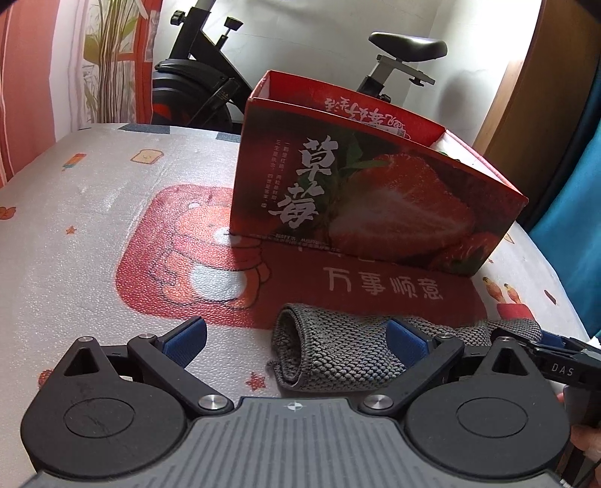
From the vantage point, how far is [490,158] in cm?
57.1

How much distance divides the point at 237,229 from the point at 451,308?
9.35 inches

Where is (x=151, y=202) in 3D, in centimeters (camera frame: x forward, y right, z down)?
(27.0, -15.5, -5.4)

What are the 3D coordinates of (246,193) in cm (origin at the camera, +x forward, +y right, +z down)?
(23.2, -4.2, -5.0)

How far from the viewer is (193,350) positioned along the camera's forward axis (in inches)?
4.76

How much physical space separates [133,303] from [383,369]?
0.179m

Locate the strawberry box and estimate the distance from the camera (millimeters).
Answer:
[375, 195], 234 millimeters

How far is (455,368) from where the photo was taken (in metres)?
0.083

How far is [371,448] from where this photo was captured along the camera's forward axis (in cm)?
4.4

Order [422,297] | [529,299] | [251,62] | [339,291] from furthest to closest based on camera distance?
1. [251,62]
2. [529,299]
3. [422,297]
4. [339,291]

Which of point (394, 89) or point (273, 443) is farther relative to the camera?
point (394, 89)

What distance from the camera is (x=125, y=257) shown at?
209 millimetres

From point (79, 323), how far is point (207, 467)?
18.2cm

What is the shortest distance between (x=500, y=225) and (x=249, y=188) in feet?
0.892

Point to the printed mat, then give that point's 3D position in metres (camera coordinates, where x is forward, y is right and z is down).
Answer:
(94, 232), at (0.216, -0.192, -0.019)

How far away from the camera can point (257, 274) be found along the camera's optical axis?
0.236 meters

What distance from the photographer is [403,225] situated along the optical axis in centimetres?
25.6

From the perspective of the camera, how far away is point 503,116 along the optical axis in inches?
19.31

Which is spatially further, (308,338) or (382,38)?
(382,38)
